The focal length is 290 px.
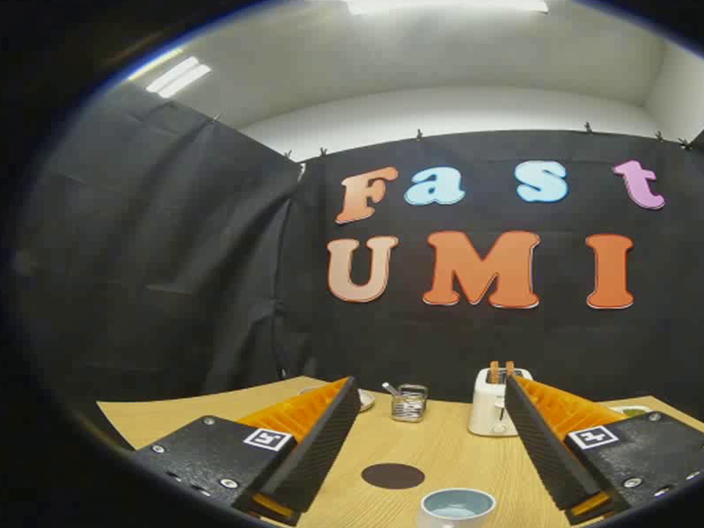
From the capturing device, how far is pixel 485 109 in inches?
40.63

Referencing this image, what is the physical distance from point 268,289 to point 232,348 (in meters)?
0.35

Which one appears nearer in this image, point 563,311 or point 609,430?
point 609,430

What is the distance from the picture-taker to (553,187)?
2.279ft

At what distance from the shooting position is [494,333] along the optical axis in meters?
0.76

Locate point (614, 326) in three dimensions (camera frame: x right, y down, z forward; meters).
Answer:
(0.716, 0.194, 0.535)

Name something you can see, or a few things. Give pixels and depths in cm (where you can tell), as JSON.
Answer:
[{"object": "small wire basket", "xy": [408, 403]}, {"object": "pale blue cup", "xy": [458, 509]}, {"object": "dish", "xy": [631, 411]}, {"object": "wooden table", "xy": [444, 455]}, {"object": "round dark coaster", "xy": [392, 476]}, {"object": "white toaster", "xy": [493, 401], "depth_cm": 44.6}]

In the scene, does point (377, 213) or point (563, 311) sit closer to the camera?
point (563, 311)

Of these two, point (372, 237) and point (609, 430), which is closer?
point (609, 430)

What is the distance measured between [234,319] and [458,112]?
1.46 metres

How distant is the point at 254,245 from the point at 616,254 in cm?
138.7

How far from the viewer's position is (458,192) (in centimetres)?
89.5

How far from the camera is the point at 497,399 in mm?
446

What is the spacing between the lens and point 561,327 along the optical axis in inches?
24.97

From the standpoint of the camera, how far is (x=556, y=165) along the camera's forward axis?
2.274 feet

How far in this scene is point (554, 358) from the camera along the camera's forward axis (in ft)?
2.07

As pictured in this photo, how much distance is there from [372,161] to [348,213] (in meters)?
0.27

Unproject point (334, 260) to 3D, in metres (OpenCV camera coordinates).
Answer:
(-0.071, -0.019, 1.162)
